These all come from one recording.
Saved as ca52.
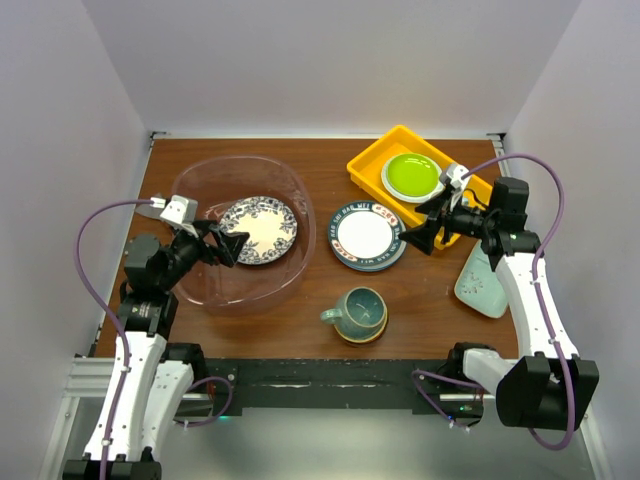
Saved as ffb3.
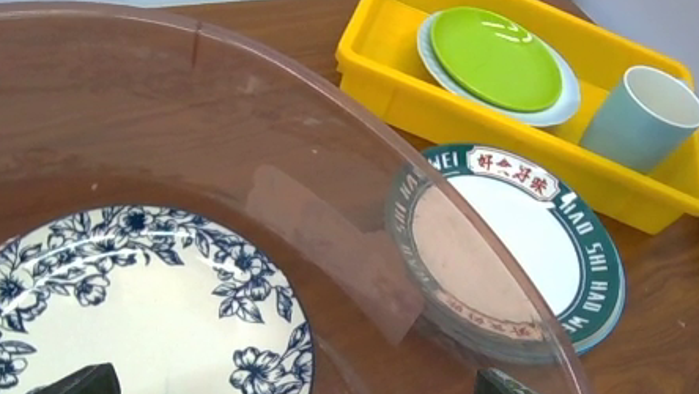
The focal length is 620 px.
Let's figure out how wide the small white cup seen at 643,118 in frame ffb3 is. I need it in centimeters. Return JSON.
{"estimate_cm": 7.7}

